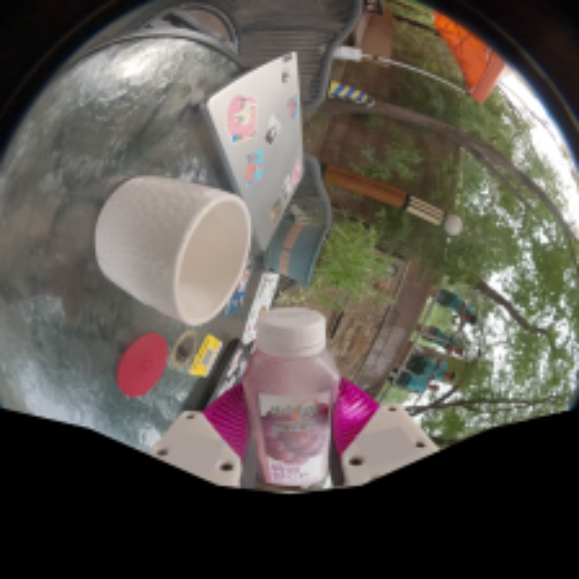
Query: Point to the cup, then give the depth in cm. Format: JSON
Result: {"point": [177, 252], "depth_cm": 10.2}
